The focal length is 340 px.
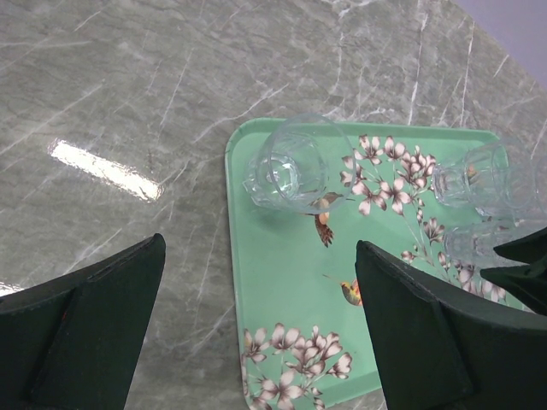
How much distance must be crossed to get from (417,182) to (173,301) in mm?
337

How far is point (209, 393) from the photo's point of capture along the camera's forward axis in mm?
320

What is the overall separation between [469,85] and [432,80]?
0.083 m

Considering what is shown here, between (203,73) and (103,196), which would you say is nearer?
(103,196)

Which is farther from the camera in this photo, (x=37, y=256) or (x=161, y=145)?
(x=161, y=145)

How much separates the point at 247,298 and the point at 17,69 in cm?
28.4

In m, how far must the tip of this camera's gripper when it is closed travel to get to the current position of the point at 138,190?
0.198

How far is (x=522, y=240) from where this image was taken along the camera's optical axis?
14.62 inches

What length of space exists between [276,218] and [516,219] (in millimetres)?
421

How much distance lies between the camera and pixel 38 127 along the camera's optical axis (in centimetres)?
27.6

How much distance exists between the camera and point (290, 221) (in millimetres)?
363

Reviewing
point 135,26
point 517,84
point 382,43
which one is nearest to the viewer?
point 135,26

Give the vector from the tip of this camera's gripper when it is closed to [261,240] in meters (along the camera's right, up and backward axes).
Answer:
(-0.006, -0.017, -0.198)

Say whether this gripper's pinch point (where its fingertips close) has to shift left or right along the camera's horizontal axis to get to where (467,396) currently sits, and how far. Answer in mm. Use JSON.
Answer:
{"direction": "right", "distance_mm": 46}

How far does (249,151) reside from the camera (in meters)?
0.348

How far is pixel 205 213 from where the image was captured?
32.9cm

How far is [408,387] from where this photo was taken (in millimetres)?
91

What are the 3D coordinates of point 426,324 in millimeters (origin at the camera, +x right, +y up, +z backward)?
(37, -28, -81)

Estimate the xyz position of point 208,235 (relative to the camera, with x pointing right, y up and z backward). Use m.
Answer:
(-0.062, -0.028, -0.329)

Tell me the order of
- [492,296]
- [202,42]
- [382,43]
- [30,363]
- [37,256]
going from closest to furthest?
[30,363], [37,256], [202,42], [382,43], [492,296]

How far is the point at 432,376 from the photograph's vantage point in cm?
7.8

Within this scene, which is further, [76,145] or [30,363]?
[76,145]

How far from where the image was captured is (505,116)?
1.785 feet

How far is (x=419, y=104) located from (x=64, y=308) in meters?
0.489

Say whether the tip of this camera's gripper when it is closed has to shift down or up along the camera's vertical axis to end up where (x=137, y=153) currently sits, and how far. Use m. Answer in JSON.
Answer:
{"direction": "up", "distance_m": 0.067}

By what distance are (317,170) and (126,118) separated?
200 millimetres

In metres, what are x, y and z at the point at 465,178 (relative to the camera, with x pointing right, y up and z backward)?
(0.271, 0.041, -0.466)
